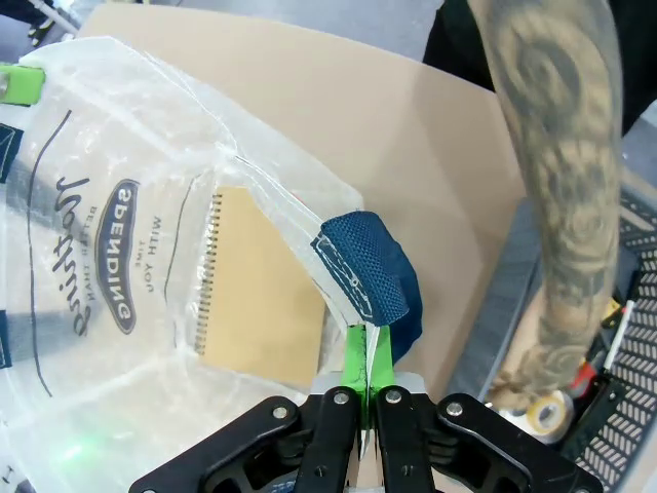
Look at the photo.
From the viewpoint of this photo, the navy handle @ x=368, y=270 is 0.13 metres away.
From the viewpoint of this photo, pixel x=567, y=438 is 0.28 metres away.
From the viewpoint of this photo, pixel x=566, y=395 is 0.30 metres away.
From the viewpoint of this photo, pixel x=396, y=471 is 0.07 metres away.
